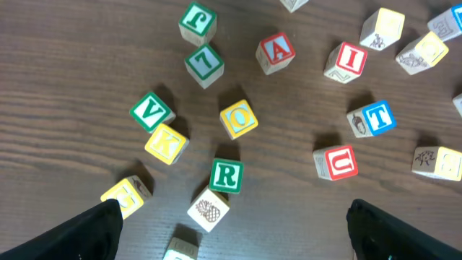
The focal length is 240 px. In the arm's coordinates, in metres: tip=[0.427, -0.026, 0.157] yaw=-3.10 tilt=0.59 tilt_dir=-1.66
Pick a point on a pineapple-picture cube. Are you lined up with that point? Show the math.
Pineapple-picture cube: pixel (209, 209)
Going straight down, the gripper lands at: (219, 183)
Gap right in the image ≈ -0.009 m
Gap up in the image ≈ -0.025 m
Image right, in the arm's axes = (cos(yaw), sin(yaw)) = (cos(-3.10), sin(-3.10)) = (-0.999, -0.042)
Image up, in the arm's axes = (-sin(yaw), cos(yaw)) = (0.042, -0.999)
Move = gap right × image right + gap up × image up = -0.009 × (-0.999, -0.042) + (-0.025) × (0.042, -0.999) = (0.008, 0.025) m
New position = tip + move = (0.427, -0.026) + (0.008, 0.025) = (0.435, -0.001) m
Length of the move = √(0.008² + 0.025²) = 0.026 m
Lined up (within 0.02 m)? 0.026 ≥ 0.02, so no
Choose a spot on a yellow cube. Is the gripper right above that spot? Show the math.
Yellow cube: pixel (238, 118)
Going straight down, the gripper lands at: (219, 183)
Gap right in the image ≈ 0.018 m
Gap up in the image ≈ 0.062 m
Image right, in the arm's axes = (cos(yaw), sin(yaw)) = (cos(-3.10), sin(-3.10)) = (-0.999, -0.042)
Image up, in the arm's axes = (-sin(yaw), cos(yaw)) = (0.042, -0.999)
Move = gap right × image right + gap up × image up = 0.018 × (-0.999, -0.042) + 0.062 × (0.042, -0.999) = (-0.015, -0.063) m
New position = tip + move = (0.427, -0.026) + (-0.015, -0.063) = (0.412, -0.089) m
Length of the move = √((-0.015)² + (-0.063)²) = 0.065 m
Lined up (within 0.02 m)? 0.065 ≥ 0.02, so no
